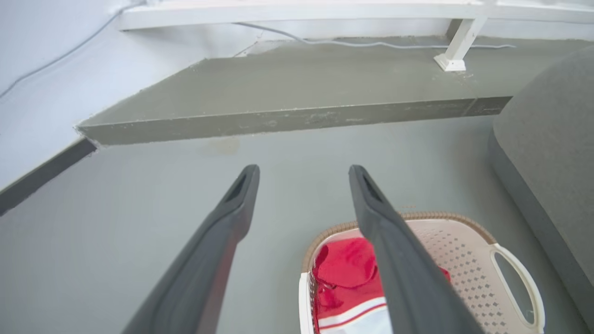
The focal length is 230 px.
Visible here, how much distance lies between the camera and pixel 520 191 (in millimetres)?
438

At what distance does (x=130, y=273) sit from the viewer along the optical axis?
410 mm

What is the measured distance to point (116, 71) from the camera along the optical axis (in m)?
0.51

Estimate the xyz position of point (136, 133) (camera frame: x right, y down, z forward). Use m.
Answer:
(-0.398, -0.064, 0.555)

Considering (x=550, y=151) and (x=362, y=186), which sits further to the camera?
(x=550, y=151)

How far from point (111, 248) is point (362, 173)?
0.55 meters

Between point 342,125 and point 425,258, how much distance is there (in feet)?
1.91

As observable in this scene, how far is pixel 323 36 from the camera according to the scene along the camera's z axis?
76.3 cm

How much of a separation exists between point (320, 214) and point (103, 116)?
565 mm

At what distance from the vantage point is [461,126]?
0.63m

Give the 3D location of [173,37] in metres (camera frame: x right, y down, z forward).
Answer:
(-0.319, -0.316, 0.574)

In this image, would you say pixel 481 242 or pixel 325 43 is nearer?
pixel 481 242

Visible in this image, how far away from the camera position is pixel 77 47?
0.43 m

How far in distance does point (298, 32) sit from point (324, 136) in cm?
38.6

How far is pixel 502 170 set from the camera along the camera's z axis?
479 mm

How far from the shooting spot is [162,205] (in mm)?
487

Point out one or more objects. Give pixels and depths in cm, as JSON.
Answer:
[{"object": "raised concrete step", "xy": [288, 121], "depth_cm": 58.4}, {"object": "basket", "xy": [459, 241], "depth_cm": 35.7}]

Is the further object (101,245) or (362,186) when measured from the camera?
(101,245)
